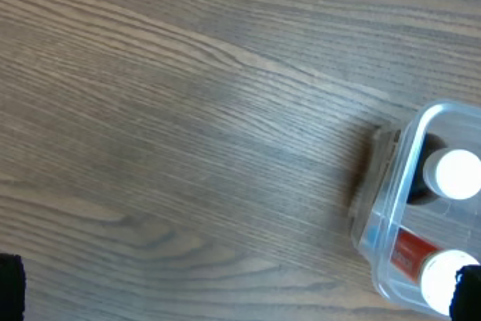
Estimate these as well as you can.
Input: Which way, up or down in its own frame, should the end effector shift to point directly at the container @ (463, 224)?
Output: The gripper should go down.
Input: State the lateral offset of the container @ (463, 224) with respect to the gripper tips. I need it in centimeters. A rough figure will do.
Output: 19 centimeters right.
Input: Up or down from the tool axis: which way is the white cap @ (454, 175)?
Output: It's down.
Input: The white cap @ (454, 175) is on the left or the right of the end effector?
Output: Pretty sure it's right.
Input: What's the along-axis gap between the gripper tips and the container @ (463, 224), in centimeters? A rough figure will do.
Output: 23 centimeters along the approach axis.
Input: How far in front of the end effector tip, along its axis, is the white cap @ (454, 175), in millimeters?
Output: Still 150 millimeters.
